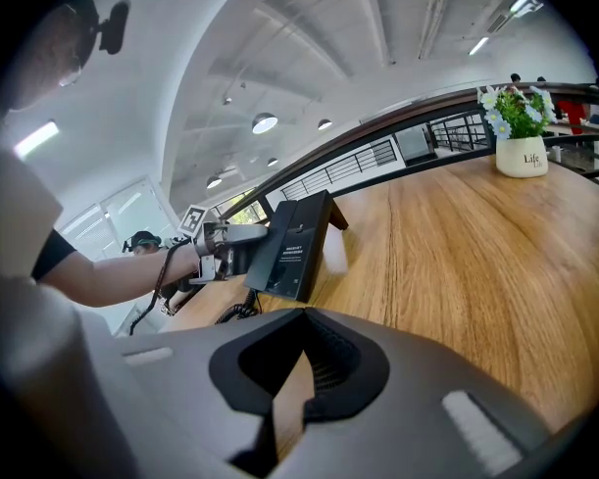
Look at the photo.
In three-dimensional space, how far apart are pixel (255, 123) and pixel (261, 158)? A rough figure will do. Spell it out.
three hundred sixty centimetres
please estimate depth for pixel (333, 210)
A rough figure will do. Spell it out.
twenty-seven centimetres
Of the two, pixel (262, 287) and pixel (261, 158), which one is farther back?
pixel (261, 158)
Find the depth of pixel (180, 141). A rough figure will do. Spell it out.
two hundred sixty centimetres
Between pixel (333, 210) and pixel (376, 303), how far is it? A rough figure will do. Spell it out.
eighteen centimetres
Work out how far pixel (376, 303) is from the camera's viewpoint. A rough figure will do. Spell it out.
thirteen centimetres
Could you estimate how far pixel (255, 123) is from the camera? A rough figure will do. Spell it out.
two hundred fifteen centimetres
